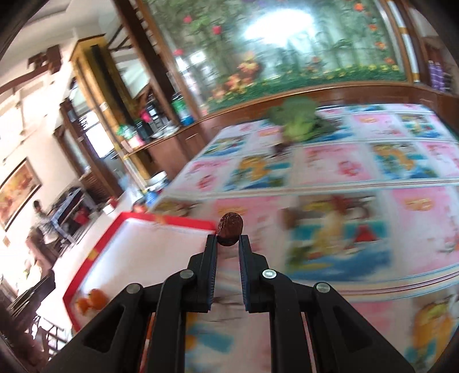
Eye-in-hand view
Query: i need the depth for the brown round fruit at pixel column 230, row 225
Result: approx. 12.2 centimetres
Query: The brown round fruit at pixel column 230, row 225 — how long is it?
Result: approx. 2.5 centimetres
Query: I'm curious how wide the brown round fruit at pixel column 230, row 225 is.
Result: approx. 1.7 centimetres
